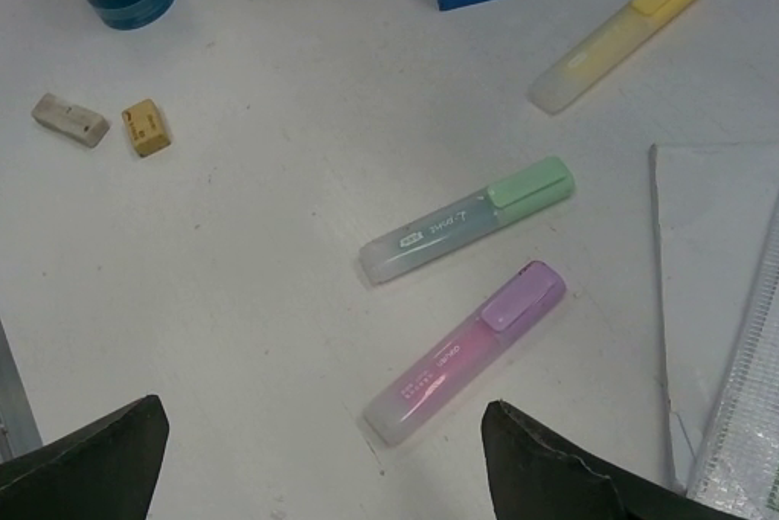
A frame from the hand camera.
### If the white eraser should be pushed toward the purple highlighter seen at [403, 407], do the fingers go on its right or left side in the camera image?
Left

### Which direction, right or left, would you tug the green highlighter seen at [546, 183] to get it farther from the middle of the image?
Right

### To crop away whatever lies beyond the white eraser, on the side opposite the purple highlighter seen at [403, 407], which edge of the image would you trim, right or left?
Left

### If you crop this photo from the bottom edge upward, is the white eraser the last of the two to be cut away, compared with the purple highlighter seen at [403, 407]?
Yes

